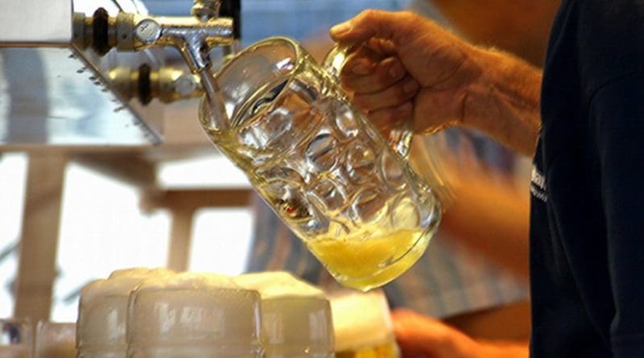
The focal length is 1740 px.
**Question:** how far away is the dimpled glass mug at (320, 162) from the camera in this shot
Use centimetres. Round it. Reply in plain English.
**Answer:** The camera sees the dimpled glass mug at (320, 162) at a depth of 118 cm.

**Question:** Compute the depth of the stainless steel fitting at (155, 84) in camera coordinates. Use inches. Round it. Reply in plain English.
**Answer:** Seen from the camera, the stainless steel fitting at (155, 84) lies at a depth of 50 in.

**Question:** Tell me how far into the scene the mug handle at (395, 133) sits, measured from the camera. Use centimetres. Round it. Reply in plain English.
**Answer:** The distance between the lens and the mug handle at (395, 133) is 133 cm.

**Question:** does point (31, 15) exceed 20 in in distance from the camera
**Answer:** yep

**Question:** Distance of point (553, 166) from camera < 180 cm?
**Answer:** yep

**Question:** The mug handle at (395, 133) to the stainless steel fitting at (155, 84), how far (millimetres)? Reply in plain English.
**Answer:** The mug handle at (395, 133) and the stainless steel fitting at (155, 84) sit about 187 mm from each other.

